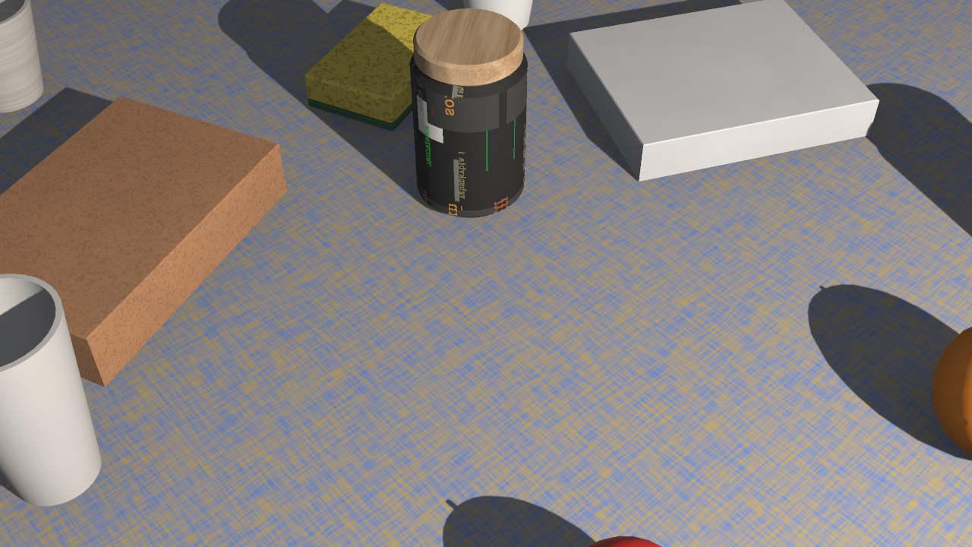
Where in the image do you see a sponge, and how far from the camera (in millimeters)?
(369, 70), 800 millimeters

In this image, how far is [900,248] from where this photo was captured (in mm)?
704

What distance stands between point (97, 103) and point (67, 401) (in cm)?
36.0

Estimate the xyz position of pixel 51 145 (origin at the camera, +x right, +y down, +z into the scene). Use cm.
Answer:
(-31.1, -9.2, 78.4)

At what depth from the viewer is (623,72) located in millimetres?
791

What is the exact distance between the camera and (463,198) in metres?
0.707

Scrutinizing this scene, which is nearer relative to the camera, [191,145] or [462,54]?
[462,54]

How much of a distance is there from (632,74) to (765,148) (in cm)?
10.8

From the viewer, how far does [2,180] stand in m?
0.756

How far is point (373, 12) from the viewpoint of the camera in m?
0.857

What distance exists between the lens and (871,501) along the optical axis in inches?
22.31

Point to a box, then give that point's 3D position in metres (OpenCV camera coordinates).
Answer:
[717,87], at (0.165, -0.132, 0.777)

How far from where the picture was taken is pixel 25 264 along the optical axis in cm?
63.6

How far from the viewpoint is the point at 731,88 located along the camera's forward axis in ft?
2.547

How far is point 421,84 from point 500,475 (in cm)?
24.1

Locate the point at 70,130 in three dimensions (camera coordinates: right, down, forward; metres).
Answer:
(-0.303, -0.104, 0.797)

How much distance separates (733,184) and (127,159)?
404 mm

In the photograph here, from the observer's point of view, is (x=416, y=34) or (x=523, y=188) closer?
(x=416, y=34)

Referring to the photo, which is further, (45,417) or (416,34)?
(416,34)
